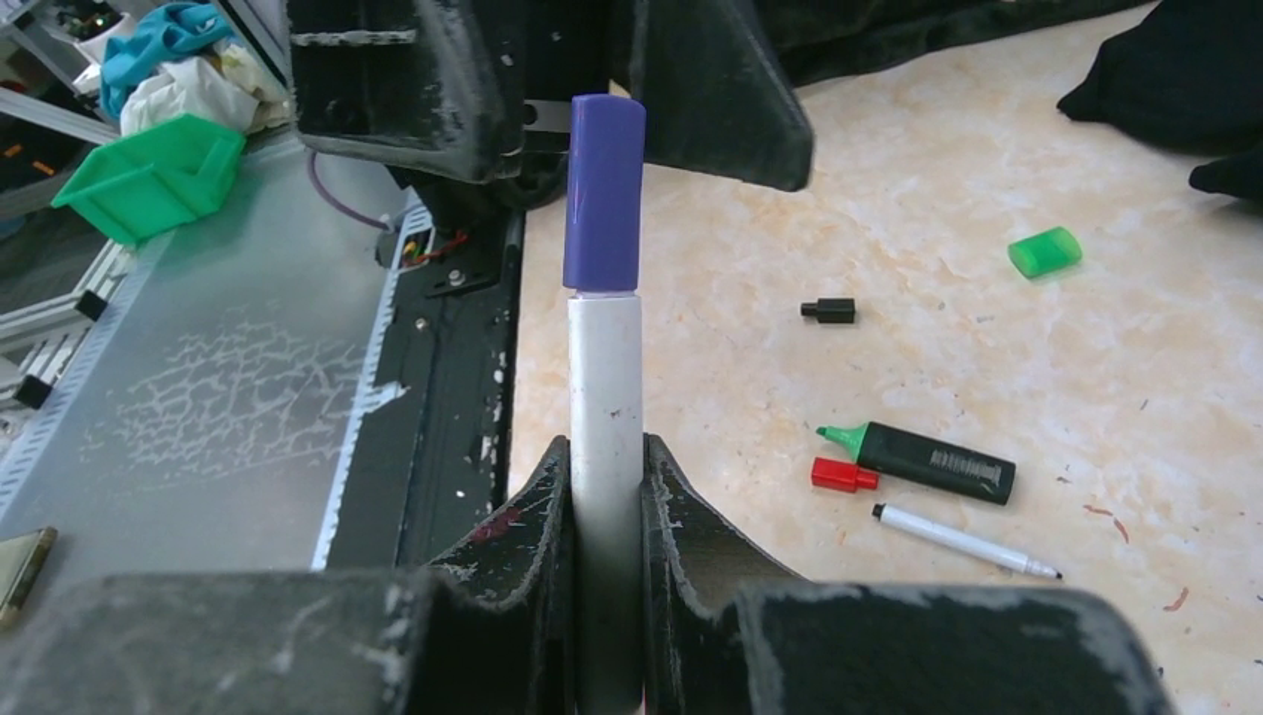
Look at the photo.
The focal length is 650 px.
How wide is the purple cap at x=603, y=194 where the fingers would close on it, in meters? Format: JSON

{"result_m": 0.011}

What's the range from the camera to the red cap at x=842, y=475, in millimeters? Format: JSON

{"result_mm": 344}

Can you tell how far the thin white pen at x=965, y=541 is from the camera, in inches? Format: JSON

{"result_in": 12.1}

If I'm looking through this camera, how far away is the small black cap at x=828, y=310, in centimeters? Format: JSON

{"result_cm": 41.1}

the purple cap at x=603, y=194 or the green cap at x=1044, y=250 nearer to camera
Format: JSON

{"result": "purple cap"}

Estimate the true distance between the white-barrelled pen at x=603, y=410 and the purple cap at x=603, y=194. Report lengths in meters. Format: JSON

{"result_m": 0.034}

